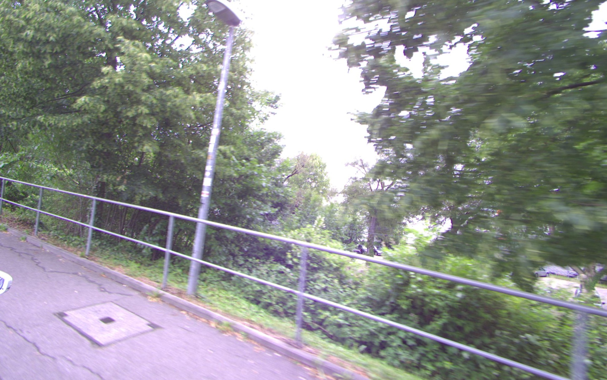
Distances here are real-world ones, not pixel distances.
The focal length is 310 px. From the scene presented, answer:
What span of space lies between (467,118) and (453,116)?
0.55ft

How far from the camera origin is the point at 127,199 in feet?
19.0

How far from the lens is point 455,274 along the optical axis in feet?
18.2

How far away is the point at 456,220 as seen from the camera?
2891 mm

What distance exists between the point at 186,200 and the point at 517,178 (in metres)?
5.24

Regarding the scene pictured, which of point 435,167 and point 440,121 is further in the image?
point 435,167

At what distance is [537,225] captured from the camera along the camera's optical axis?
7.31 feet

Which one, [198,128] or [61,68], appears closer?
[61,68]

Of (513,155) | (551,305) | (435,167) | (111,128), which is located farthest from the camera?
(551,305)

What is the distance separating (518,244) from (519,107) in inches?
34.9

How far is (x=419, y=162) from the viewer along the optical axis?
134 inches

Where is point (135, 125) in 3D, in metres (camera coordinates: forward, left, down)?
(4.63, 2.52, -1.04)

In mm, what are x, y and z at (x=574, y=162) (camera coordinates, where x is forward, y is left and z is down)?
(2225, -1926, -244)

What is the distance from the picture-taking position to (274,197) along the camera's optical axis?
9033 millimetres

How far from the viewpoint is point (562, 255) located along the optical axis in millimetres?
2664

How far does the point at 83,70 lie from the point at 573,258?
20.6 feet

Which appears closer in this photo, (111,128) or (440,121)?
(440,121)

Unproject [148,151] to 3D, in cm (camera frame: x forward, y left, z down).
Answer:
(453, 227, -65)

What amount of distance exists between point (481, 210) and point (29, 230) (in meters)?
8.69

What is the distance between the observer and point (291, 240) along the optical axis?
7.73 m

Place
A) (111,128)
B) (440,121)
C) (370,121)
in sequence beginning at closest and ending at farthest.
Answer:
(440,121) < (370,121) < (111,128)

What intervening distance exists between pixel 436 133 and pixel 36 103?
20.1ft

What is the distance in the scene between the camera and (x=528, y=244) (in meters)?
2.13
